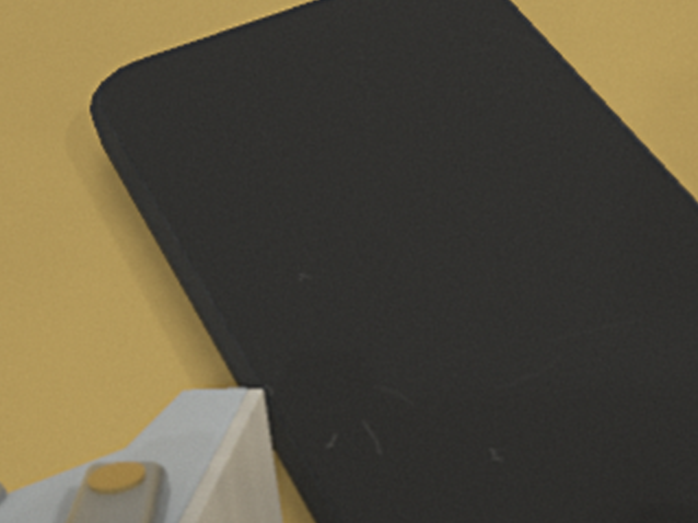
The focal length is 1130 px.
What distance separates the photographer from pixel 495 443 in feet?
0.437

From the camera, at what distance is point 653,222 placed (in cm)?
15.3

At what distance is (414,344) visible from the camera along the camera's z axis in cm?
14.4

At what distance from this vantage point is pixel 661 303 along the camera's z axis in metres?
0.144

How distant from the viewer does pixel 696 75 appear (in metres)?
0.183

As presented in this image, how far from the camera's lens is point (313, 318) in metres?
0.148

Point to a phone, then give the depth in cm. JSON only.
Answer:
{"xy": [495, 338], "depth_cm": 14.3}

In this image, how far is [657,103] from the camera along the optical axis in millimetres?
180

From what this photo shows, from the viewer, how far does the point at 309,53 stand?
18.1 centimetres
